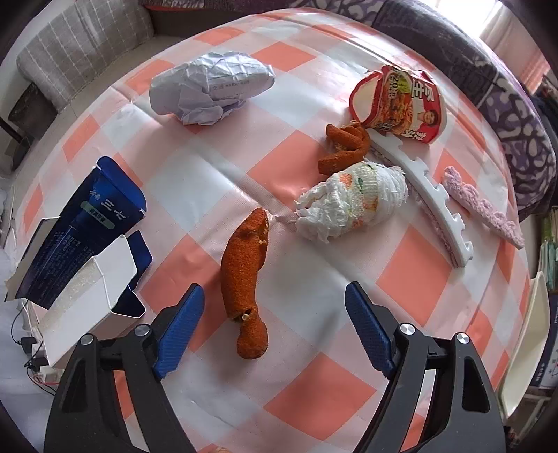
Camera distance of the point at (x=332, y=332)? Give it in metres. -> 0.118 metres
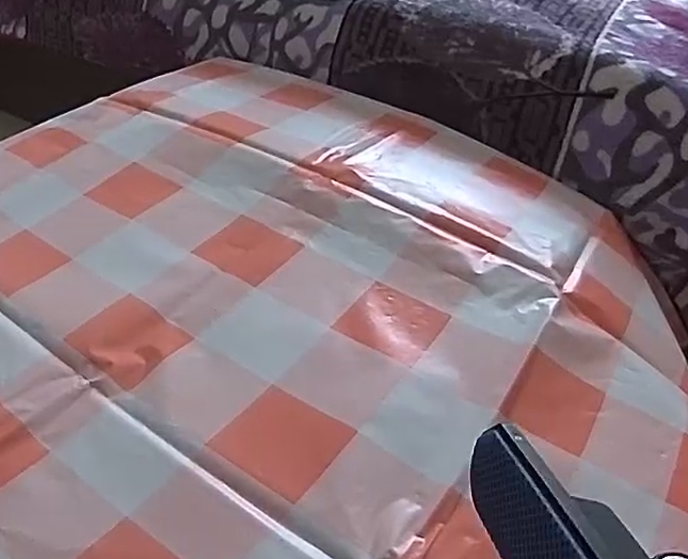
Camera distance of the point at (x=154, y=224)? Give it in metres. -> 0.455 metres
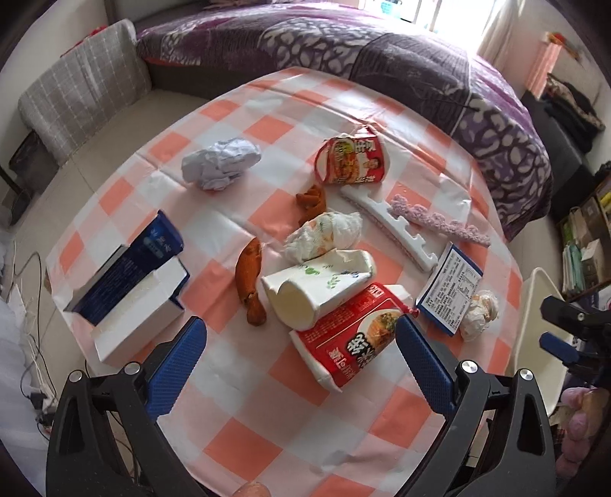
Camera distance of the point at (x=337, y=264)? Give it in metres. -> 0.187 metres
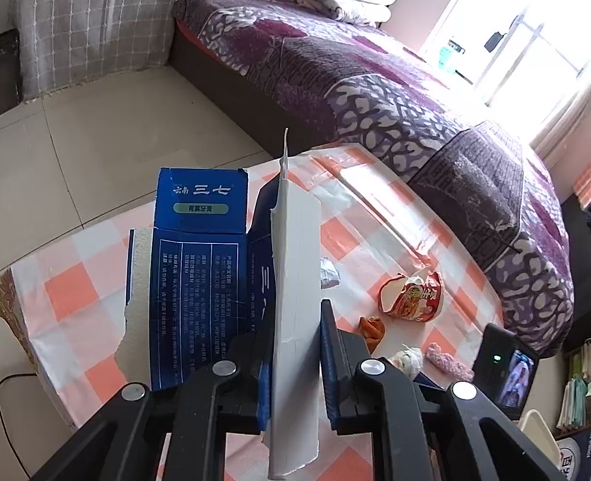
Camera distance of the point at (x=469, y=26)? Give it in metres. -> 1.751 metres
